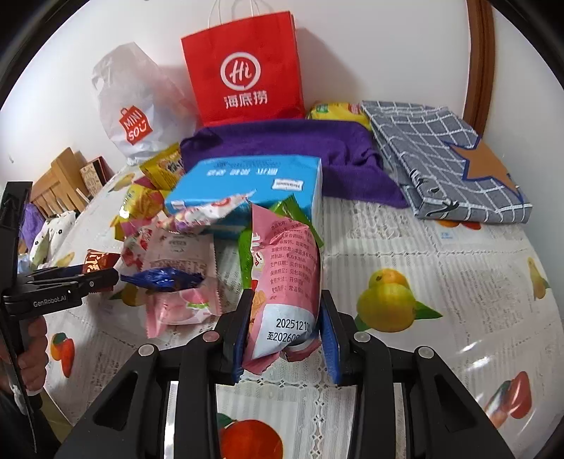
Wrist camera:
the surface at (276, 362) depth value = 13.8 centimetres
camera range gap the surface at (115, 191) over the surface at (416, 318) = 22.2 centimetres
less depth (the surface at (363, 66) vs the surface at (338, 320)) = the surface at (338, 320)
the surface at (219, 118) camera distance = 41.0 centimetres
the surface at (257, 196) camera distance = 18.3 centimetres
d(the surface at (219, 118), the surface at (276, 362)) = 46.9 centimetres
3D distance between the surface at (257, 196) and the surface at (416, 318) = 17.0 centimetres
